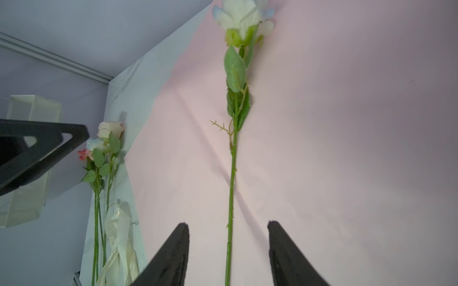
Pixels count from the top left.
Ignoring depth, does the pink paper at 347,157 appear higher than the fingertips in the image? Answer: yes
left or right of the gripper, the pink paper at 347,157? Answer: right
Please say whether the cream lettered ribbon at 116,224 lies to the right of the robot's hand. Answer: no
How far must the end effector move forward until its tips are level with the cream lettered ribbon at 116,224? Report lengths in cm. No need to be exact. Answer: 21 cm
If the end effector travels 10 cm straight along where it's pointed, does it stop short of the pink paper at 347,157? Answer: no
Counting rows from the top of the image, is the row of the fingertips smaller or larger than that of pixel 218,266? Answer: smaller
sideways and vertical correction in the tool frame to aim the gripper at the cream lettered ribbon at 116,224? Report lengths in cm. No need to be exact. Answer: left by 27 cm, down by 27 cm
